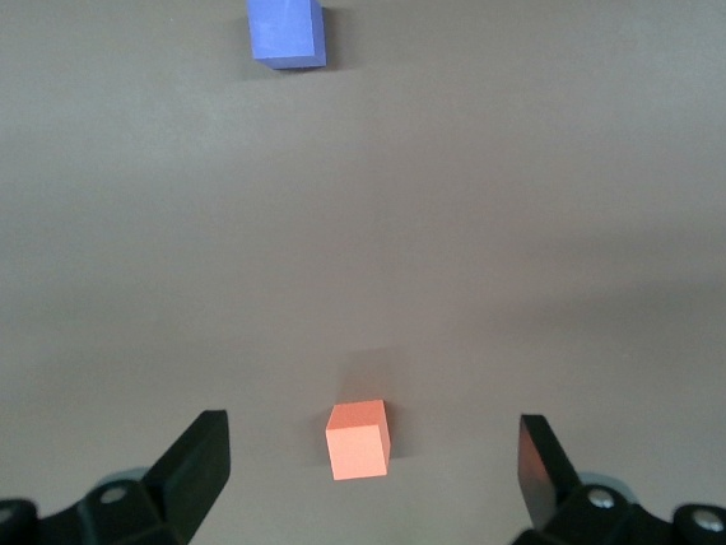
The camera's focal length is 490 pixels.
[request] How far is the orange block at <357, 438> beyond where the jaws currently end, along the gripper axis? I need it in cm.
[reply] 36.0
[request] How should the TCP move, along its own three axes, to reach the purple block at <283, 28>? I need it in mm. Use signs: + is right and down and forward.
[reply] (-105, -225, 324)
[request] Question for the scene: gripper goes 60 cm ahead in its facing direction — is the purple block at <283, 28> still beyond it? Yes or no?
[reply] no
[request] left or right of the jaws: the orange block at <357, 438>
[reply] left
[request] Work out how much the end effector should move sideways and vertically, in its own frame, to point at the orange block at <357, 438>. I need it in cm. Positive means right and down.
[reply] (-4.5, 19.9)
